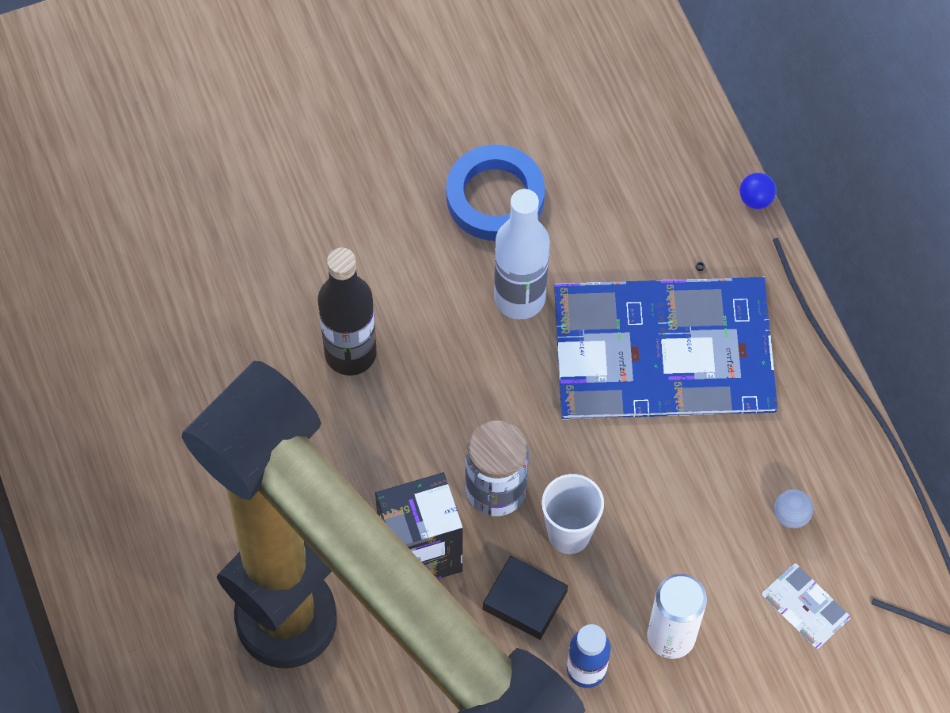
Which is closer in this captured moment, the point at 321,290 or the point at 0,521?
the point at 0,521

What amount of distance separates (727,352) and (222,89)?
27.24 inches

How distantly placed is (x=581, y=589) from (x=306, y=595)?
1.111ft

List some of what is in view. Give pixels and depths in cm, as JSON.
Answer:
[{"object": "bottle", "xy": [588, 657], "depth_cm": 247.5}]

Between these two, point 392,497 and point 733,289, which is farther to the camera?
point 733,289

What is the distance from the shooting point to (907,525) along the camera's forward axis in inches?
103.67

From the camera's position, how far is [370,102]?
2.856 metres

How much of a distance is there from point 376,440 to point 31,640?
55.9cm

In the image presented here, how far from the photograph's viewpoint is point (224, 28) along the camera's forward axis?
9.509 ft

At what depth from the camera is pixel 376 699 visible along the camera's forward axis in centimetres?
254.7

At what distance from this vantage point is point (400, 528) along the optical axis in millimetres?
2480

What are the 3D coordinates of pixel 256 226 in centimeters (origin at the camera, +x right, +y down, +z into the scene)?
(-25.6, -15.3, 278.5)

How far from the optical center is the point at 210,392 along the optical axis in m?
2.696

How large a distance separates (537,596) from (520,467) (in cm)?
14.7

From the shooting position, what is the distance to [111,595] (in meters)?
2.594

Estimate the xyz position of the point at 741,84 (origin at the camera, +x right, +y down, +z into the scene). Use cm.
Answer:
(39.9, -40.7, 354.9)

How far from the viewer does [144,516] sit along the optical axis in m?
2.633

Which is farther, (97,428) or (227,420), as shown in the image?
(97,428)
